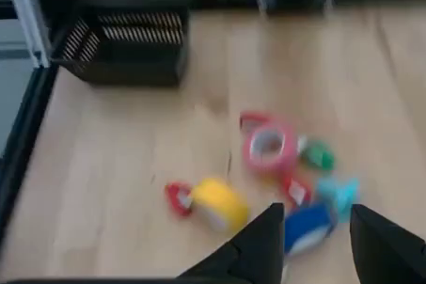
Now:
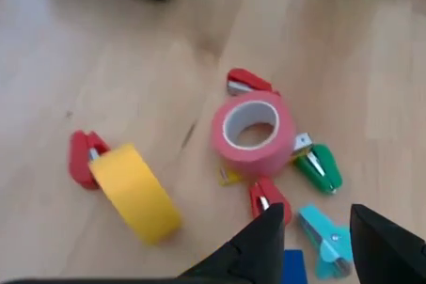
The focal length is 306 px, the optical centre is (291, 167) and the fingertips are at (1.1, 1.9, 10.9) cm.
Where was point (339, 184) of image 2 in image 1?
[333, 164]
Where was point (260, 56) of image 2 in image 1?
[254, 98]
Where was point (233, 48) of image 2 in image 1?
[235, 99]
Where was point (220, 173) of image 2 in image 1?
[258, 181]
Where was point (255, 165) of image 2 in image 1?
[278, 170]
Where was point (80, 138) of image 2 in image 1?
[171, 187]
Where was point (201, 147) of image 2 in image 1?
[240, 168]
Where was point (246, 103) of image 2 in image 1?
[260, 132]
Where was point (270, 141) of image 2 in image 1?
[282, 151]
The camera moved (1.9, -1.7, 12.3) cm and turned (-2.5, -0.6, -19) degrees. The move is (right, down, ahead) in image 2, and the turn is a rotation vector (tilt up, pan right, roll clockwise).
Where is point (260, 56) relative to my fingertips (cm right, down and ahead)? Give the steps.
In image 1: (254, 98)
Lens distortion: small, but the shift is too small to rely on once the turn is undone
Depth by eye ≈ 28.6 cm
Right of the camera = (x − centre x) × depth / focal length = (260 − 291) × 28.6 / 306 = -2.9 cm
Down from the camera = (y − centre y) × depth / focal length = (56 − 167) × 28.6 / 306 = -10.4 cm
From the fingertips = (right, down, depth) − fingertips = (-2.9, -10.4, 28.6) − (1.1, 1.9, 10.9) = (-4.0, -12.3, 17.7) cm
Between the fingers? no
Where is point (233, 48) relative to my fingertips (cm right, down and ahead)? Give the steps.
In image 1: (235, 99)
Lens distortion: small
Without the rotation = (235, 99) rotated by (2.5, 0.6, 19) degrees = (265, 71)
Disparity in x = 265 − 233 = 32 px
Pixels from centre = 265 − 291 = -26 px
Depth = (focal length × move right − pixels from centre × move ahead) / disparity = (306 × 1.9 − (-26) × 12.3) / 32 = (581.4 − (-319.8)) / 32 = 901.2 / 32 = 28.2 cm
Right of the camera = (x − centre x) × depth / focal length = (233 − 291) × 28.2 / 306 = -5.3 cm
Down from the camera = (y − centre y) × depth / focal length = (48 − 167) × 28.2 / 306 = -11.0 cm
From the fingertips = (right, down, depth) − fingertips = (-5.3, -11.0, 28.2) − (1.1, 1.9, 10.9) = (-6.4, -12.9, 17.3) cm
Between the fingers? no
